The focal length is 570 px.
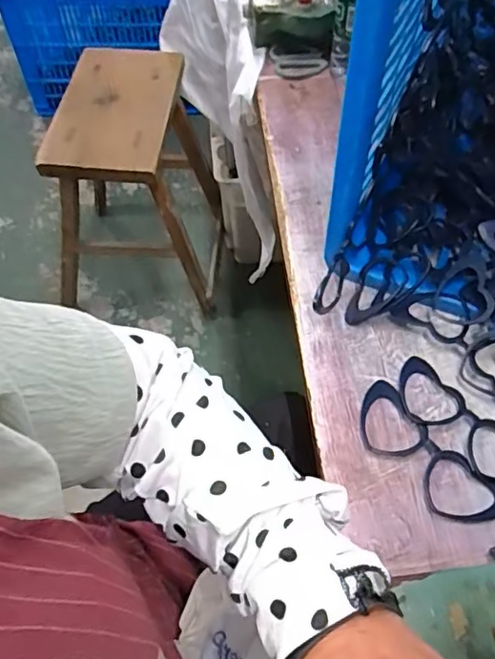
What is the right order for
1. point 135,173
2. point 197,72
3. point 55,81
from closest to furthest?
point 135,173 < point 197,72 < point 55,81

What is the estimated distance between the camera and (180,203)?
5.780 ft

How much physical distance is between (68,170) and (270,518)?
93.2cm

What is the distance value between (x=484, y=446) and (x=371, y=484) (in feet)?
0.353

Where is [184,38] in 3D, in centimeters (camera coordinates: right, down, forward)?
(-13.3, -63.5, 125.3)

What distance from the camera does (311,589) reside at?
0.278 metres

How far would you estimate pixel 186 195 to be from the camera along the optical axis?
5.765 ft

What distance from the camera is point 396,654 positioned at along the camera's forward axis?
0.237 meters

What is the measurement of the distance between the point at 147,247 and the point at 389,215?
30.39 inches

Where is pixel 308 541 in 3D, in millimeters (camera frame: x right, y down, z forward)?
(32, 109, 294)

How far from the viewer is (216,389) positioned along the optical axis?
1.171 feet

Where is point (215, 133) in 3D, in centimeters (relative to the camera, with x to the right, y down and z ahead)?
(-7.3, -46.8, 136.5)

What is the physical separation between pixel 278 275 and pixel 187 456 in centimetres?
118.4

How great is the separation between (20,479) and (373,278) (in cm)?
41.9

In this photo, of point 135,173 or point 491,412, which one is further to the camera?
point 135,173

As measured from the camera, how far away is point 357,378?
52.9 centimetres

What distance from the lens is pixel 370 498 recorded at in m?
0.465

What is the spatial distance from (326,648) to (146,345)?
187mm

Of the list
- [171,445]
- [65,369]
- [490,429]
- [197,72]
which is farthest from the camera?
[197,72]

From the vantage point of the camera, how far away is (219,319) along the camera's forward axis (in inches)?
60.52

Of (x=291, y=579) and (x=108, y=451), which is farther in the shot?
(x=108, y=451)

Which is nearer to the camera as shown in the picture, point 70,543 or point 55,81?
point 70,543

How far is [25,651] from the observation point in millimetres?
219
